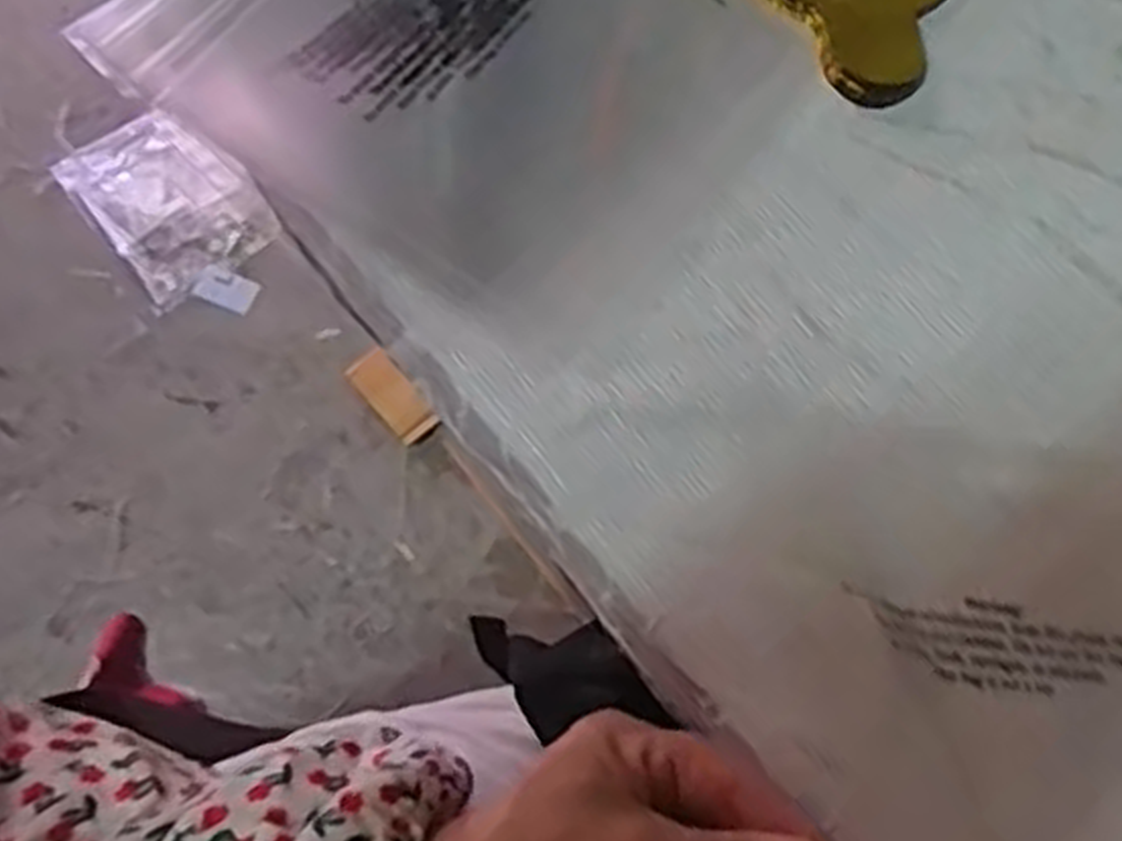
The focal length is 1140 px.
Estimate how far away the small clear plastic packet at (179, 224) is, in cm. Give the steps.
Edge pixels: (102, 136), (244, 314)
Real span: about 25.4 cm
Span in the image = sqrt((244 - 102)^2 + (314 - 136)^2) = 228 px
Depth = focal length * real span / span in the image = 1140 * 25.4 / 228 = 127.0 cm
